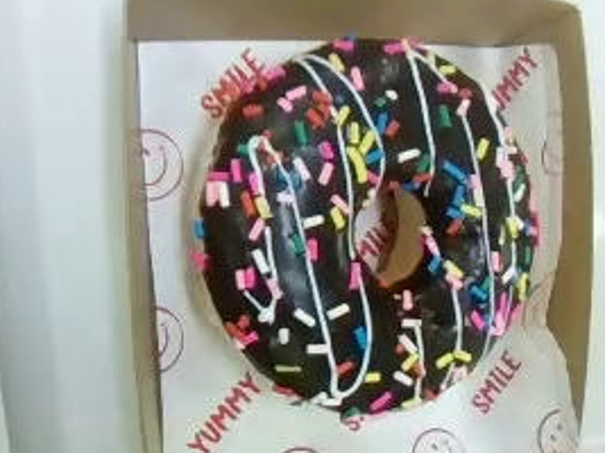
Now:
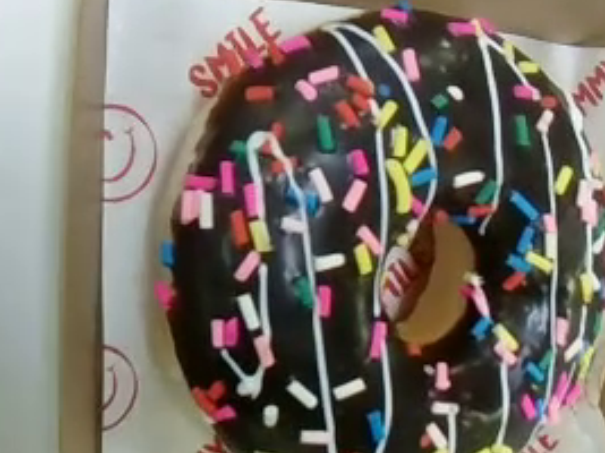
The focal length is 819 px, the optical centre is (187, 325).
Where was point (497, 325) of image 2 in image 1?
[446, 261]
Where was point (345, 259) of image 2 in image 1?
[324, 218]
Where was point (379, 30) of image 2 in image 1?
[333, 56]
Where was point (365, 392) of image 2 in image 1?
[350, 313]
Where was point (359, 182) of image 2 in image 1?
[328, 164]
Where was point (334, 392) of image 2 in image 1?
[327, 315]
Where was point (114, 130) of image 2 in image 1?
[150, 148]
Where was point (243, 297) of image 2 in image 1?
[256, 252]
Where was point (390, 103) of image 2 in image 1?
[345, 107]
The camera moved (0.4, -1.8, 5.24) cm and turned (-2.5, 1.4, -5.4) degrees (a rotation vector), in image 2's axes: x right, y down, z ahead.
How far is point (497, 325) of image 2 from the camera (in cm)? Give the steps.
In image 1: (446, 261)
Lens distortion: too large to triangulate
Depth ≈ 14.0 cm
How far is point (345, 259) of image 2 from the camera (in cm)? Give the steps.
In image 1: (324, 218)
Lens distortion: small
With the camera's turn undone = (324, 218) rotated by (2.5, -1.4, 5.4) degrees = (315, 194)
Parallax in y = 194 - 259 = -65 px
Pixels from centre = 194 - 325 = -131 px
Depth = (focal length * move down - pixels from centre * move ahead) / parallax = (819 * (-1.8) - (-131) * 5.24) / (-65) = (-1474.2 - (-686.44)) / (-65) = -787.76 / (-65) = 12.1 cm
